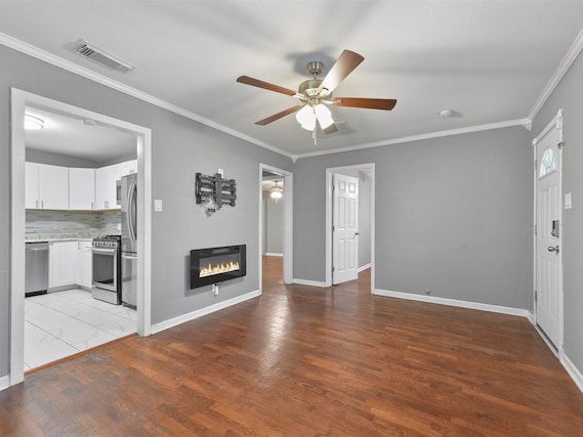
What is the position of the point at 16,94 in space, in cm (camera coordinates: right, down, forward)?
(-207, -94, 220)

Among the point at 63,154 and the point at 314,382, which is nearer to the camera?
the point at 314,382

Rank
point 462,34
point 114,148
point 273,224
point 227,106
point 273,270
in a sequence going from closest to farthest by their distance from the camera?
point 462,34, point 227,106, point 114,148, point 273,270, point 273,224

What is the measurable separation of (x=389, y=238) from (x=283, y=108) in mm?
2678

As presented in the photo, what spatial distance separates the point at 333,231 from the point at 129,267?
10.8ft

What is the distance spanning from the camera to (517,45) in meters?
2.05

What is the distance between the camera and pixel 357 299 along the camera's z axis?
433 centimetres

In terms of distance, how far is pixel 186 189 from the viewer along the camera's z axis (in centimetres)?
353

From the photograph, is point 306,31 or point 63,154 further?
point 63,154

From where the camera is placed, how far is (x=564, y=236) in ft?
7.67

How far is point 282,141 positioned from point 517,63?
3.14 m

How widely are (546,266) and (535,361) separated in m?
1.07

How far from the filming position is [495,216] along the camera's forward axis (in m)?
3.70

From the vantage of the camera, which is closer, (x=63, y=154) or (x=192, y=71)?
(x=192, y=71)

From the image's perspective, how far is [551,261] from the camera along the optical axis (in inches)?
105

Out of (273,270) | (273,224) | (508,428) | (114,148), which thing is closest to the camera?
(508,428)

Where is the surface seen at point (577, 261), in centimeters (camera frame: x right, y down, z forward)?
(226, 34, 208)

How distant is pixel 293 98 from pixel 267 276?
13.9 feet

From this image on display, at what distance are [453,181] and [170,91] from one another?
3.90 meters

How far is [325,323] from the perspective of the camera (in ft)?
10.9

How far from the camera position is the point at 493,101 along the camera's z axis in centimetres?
302

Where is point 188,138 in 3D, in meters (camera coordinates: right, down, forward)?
(-1.29, -1.00, 3.54)

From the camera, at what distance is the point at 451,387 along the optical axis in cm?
200
